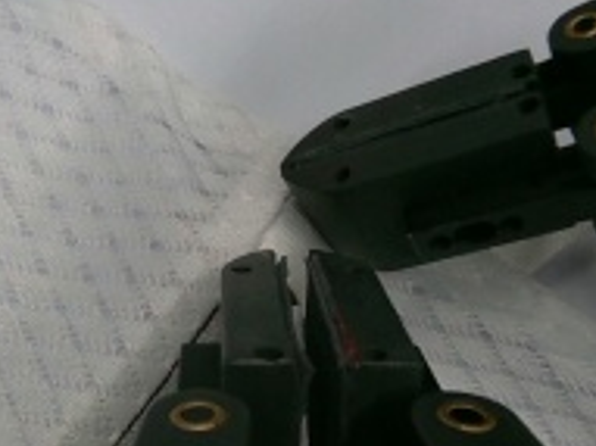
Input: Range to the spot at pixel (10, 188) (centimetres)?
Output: 12.2 cm
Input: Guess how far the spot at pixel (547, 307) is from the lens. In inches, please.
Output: 5.7 in
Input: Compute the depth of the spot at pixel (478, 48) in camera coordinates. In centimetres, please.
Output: 18.2 cm
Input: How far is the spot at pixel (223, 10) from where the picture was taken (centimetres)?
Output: 16.4 cm
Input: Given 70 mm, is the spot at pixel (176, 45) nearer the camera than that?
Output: No
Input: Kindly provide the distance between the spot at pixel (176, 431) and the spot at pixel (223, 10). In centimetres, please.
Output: 12.2 cm
